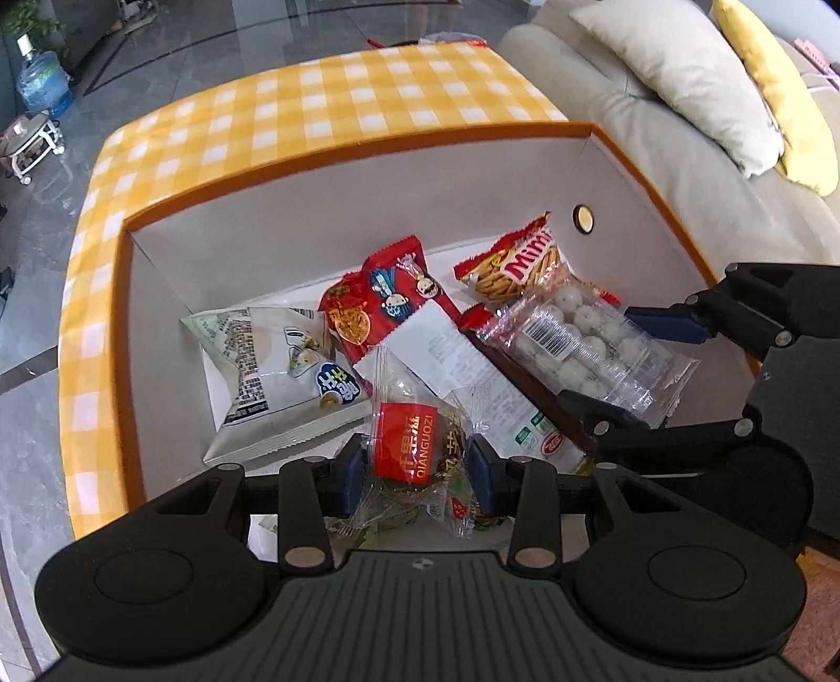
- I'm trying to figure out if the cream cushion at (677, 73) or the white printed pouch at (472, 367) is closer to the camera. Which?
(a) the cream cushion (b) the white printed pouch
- b
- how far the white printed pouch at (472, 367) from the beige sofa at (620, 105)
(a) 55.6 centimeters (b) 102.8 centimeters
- a
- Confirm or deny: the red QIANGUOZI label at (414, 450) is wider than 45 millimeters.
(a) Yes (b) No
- b
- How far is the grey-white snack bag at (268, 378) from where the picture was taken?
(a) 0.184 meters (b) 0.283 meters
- a
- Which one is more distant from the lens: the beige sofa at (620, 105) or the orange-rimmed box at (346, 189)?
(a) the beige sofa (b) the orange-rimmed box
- a
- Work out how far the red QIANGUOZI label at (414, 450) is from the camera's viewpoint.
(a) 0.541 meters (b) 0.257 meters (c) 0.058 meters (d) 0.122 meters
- d
